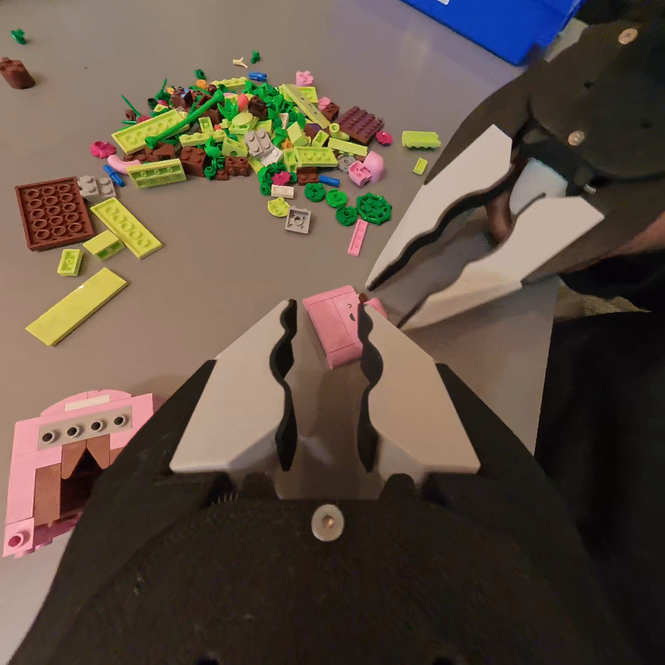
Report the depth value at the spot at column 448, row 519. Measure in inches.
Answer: Maybe 2in.
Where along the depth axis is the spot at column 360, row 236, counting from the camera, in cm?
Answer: Somewhere near 20cm.
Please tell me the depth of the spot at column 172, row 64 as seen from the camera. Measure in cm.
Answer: 24cm or so.
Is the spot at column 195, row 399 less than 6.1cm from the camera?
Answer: No
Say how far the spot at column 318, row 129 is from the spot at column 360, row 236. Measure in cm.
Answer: Estimated: 10cm.
